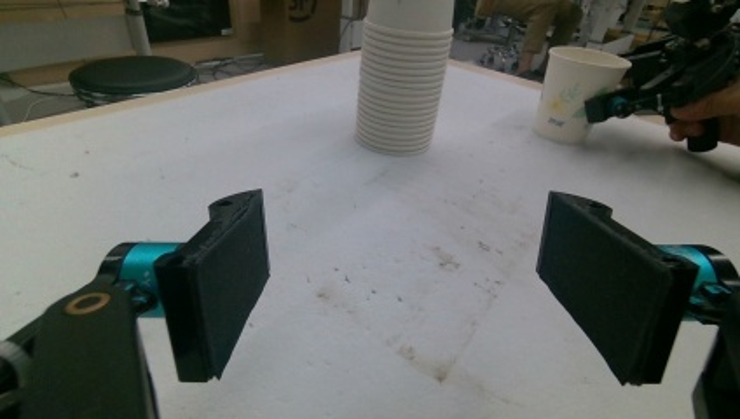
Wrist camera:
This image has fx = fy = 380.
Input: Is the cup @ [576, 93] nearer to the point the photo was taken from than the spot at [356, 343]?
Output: nope
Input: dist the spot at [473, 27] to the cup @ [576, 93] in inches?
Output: 136.1 inches
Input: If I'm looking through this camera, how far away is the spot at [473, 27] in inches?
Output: 133.0 inches
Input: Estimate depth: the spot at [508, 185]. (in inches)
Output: 12.1 inches
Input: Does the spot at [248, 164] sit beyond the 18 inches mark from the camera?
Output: nope
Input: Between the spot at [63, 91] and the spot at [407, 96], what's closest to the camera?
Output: the spot at [407, 96]
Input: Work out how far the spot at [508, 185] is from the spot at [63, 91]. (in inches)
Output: 91.0 inches
